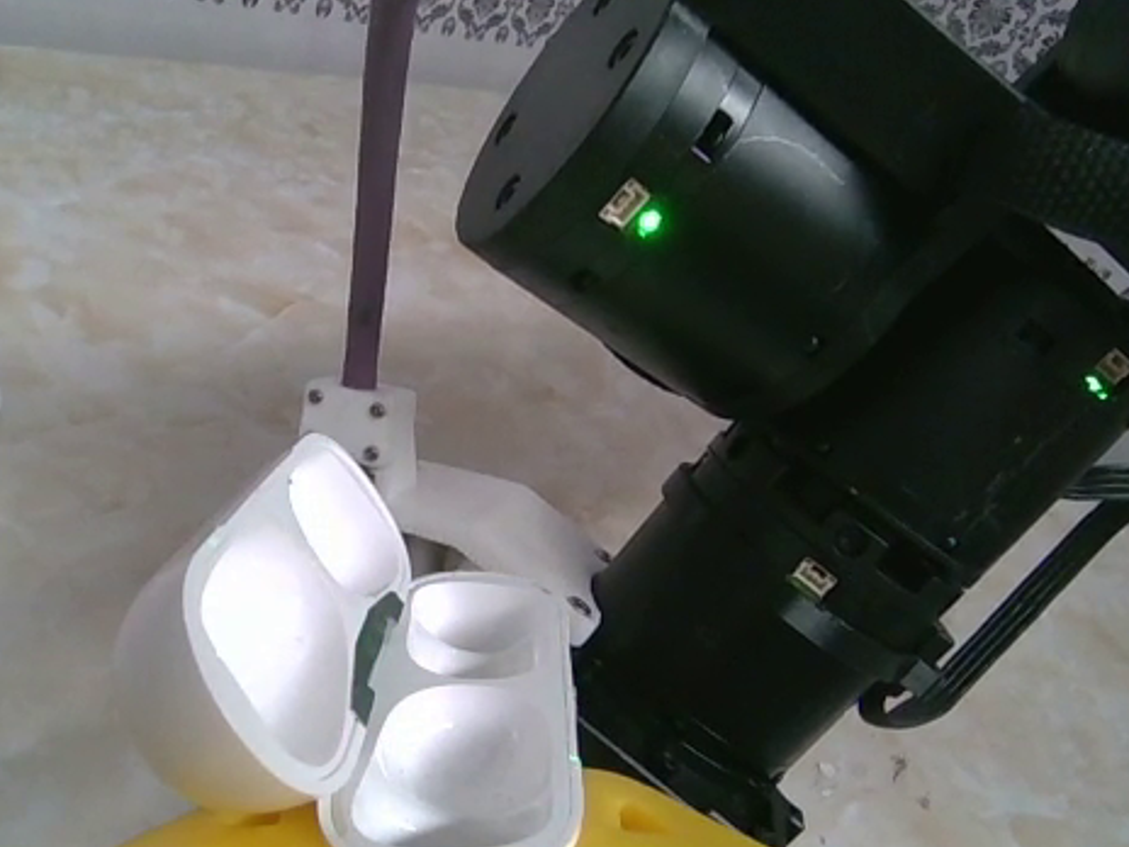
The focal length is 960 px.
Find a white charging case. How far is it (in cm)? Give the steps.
Location: (290, 670)
Edges: (172, 559), (572, 837)
Apparent size = sqrt((572 - 172)^2 + (837 - 559)^2) = 487 px
Real size: about 3.8 cm
Depth = focal length * real size / apparent size = 960 * 3.8 / 487 = 7.5 cm
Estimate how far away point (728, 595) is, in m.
0.182
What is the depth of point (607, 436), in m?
0.477
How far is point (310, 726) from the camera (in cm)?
7.8
